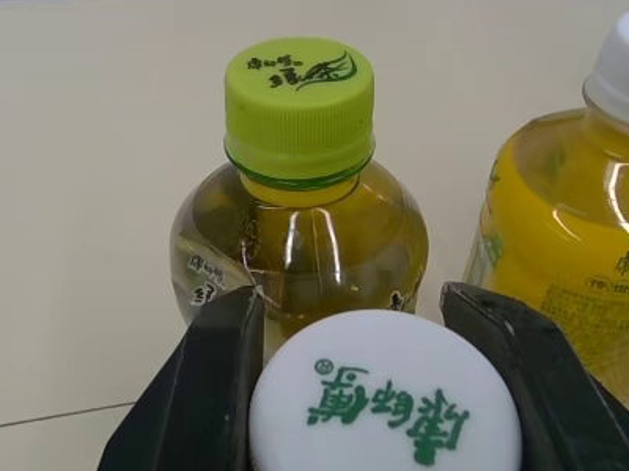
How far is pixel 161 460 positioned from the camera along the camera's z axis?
0.197 ft

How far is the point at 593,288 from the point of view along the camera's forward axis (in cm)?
14.7

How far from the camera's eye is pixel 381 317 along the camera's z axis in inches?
3.15

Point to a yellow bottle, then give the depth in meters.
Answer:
(382,452), 0.066 meters

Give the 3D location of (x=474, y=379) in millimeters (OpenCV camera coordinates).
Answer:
(19, 17, 73)

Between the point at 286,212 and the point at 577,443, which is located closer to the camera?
the point at 577,443

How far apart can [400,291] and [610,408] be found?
0.239 feet

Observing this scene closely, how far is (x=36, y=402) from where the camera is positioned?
9.48 inches

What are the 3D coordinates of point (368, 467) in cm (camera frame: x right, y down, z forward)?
(0.6, 2.4, 6.5)

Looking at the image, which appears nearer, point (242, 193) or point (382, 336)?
point (382, 336)

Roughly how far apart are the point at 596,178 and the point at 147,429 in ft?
0.397

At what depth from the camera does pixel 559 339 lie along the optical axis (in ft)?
0.251

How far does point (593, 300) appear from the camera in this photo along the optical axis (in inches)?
5.88

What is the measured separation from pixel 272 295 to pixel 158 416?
0.214 feet

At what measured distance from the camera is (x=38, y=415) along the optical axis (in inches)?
9.32

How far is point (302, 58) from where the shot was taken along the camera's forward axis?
122 mm
